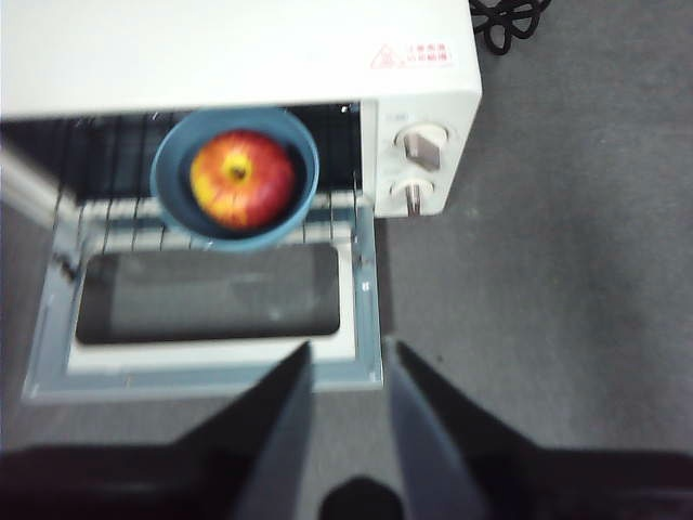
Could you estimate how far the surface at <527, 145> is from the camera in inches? 20.2 in
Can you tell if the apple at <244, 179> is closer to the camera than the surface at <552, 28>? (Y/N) Y
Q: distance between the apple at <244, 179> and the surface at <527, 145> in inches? 12.4 in
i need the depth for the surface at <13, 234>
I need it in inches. 18.9 in
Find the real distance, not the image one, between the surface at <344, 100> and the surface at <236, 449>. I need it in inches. 9.7 in
